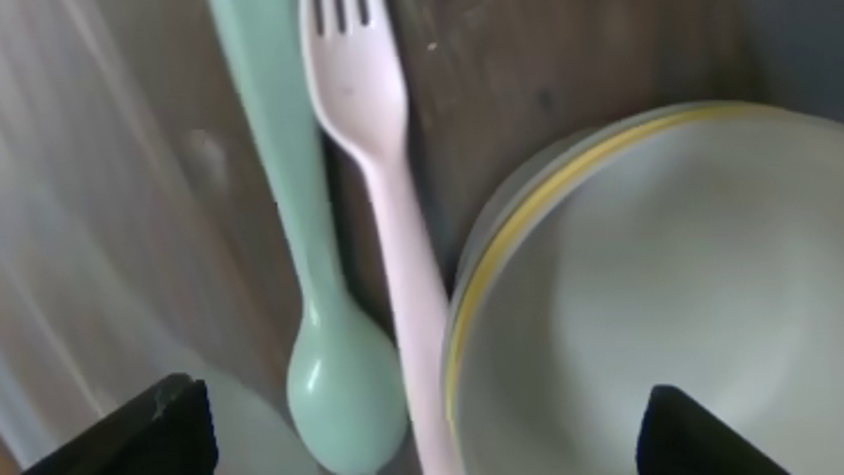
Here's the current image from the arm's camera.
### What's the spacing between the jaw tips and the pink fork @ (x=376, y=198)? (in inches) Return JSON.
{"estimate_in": 4.2}

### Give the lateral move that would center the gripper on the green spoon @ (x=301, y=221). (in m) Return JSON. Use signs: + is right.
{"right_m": -0.031}

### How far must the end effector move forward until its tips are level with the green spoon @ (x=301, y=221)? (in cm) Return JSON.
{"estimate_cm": 10.2}

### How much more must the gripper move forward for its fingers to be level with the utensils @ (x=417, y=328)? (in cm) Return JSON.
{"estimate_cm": 9.2}

